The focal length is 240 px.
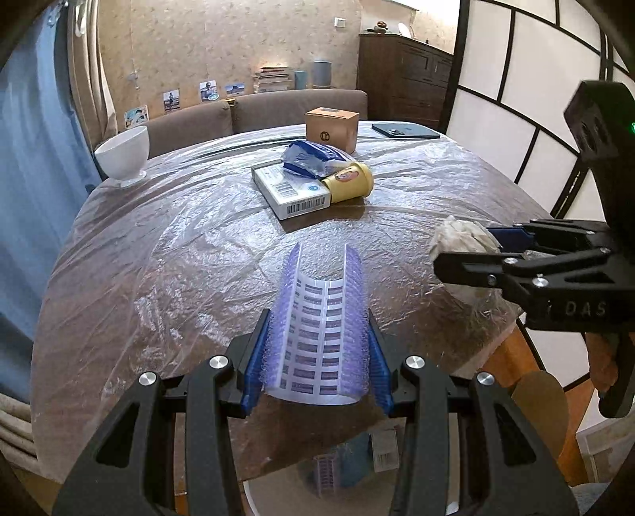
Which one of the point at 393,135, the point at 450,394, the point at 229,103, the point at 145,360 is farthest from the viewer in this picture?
the point at 229,103

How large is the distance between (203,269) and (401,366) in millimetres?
134

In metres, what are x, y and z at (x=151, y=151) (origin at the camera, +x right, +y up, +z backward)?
(-0.933, 0.619, -1.058)

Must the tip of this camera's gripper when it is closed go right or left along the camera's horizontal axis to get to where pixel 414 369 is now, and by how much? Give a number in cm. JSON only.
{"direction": "right", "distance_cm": 3.4}

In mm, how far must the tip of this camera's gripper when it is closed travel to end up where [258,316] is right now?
32

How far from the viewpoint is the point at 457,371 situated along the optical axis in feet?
0.367

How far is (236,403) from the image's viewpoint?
0.208ft

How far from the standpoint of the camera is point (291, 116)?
4.293ft

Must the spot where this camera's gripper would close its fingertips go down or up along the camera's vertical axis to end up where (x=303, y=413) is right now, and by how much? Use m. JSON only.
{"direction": "down", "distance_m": 0.037}

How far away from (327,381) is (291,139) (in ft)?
1.020

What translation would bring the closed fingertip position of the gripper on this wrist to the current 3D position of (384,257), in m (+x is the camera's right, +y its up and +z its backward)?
(0.048, 0.037, -0.035)

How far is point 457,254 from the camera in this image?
0.129 metres

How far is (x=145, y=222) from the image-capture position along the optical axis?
18.7 cm

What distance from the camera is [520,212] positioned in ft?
0.732

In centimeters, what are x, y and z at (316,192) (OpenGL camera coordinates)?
(0.1, 5.5, -19.1)

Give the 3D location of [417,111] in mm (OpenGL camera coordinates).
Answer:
(738, 1081, -1425)

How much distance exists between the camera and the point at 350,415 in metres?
0.098

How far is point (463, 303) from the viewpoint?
13.8 centimetres

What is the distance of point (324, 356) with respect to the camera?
97 millimetres

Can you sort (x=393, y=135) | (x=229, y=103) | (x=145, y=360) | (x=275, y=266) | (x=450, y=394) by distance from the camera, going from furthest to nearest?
1. (x=229, y=103)
2. (x=393, y=135)
3. (x=275, y=266)
4. (x=145, y=360)
5. (x=450, y=394)

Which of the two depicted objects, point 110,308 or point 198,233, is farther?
point 198,233

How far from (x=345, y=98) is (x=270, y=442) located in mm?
1700

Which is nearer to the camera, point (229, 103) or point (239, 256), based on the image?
point (239, 256)

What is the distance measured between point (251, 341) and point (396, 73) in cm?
172.9

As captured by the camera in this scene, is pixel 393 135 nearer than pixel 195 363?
No

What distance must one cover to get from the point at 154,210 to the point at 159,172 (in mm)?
95
